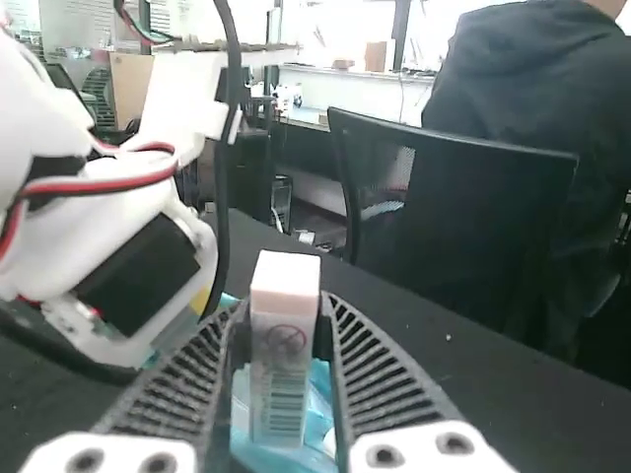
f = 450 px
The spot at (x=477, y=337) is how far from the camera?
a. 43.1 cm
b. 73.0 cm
a. 43.1 cm
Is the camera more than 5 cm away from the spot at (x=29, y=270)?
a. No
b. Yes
b. Yes
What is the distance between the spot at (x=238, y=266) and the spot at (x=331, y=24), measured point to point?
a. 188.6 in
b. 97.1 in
b. 97.1 in
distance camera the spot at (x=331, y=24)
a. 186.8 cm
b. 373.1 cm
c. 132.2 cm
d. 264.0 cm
d. 264.0 cm
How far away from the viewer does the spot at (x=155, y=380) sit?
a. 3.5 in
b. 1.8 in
a. 3.5 in
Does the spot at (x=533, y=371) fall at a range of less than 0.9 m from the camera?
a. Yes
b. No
a. Yes
